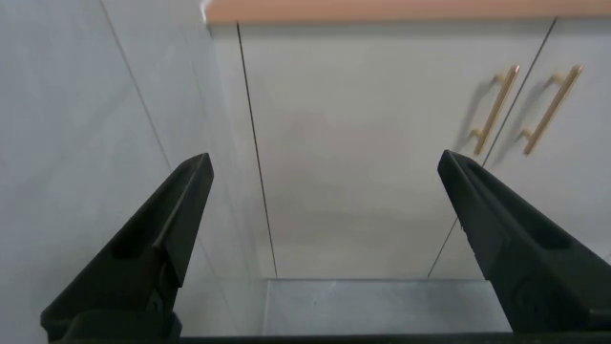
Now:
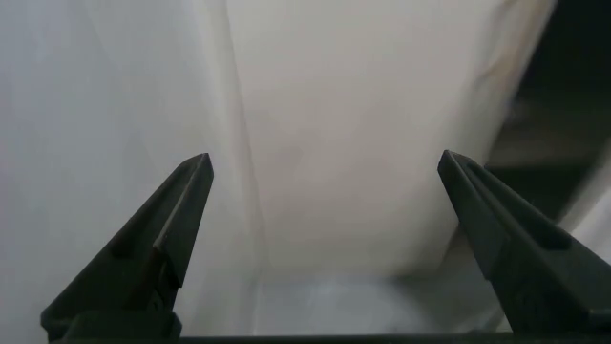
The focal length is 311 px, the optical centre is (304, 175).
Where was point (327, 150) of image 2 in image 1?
[333, 191]
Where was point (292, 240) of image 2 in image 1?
[301, 253]
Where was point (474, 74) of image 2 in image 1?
[456, 140]
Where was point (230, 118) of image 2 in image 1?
[252, 167]
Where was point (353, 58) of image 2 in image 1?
[355, 130]
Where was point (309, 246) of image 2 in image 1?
[316, 258]
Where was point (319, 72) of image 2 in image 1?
[327, 138]
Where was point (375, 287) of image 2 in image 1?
[373, 289]
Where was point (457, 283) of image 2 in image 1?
[446, 288]
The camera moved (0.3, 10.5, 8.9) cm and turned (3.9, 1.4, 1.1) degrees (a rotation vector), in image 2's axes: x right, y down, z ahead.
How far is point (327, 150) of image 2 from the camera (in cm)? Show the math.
In image 1: (333, 191)
Lens distortion: small
Corrected for the turn = (333, 191) rotated by (-3.9, -1.4, -1.1) degrees = (326, 212)
Shift in y = 212 - 150 = 62 px
Pixels from centre = 212 - 175 = 37 px
Depth = (focal length · move down - pixels from centre · move ahead) / shift = (311 · 10.5 - 37 · 8.9) / 62 = (3265.5 - 329.3) / 62 = 2936.2 / 62 = 47.4 cm
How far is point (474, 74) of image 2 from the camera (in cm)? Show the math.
In image 1: (456, 140)
Lens distortion: small
Corrected for the turn = (456, 140) rotated by (-3.9, -1.4, -1.1) degrees = (445, 159)
Shift in y = 159 - 74 = 85 px
Pixels from centre = 159 - 175 = -16 px
Depth = (focal length · move down - pixels from centre · move ahead) / shift = (311 · 10.5 - (-16) · 8.9) / 85 = (3265.5 - (-142.4)) / 85 = 3407.9 / 85 = 40.1 cm
